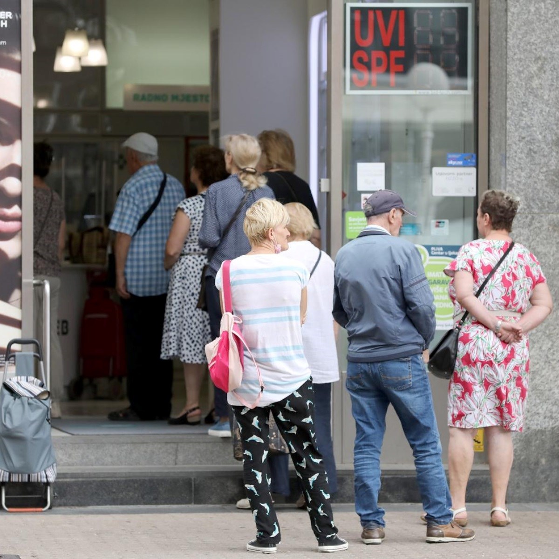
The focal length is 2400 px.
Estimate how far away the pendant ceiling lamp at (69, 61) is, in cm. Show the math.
Opposite edges: (53, 67), (81, 66)
Real span ≈ 31.9 cm
Span in pixels = √((81 - 53)² + (67 - 66)²) = 28 px
Depth = focal length × real span / span in pixels = 2400 × 31.9 / 28 = 2734.3 cm
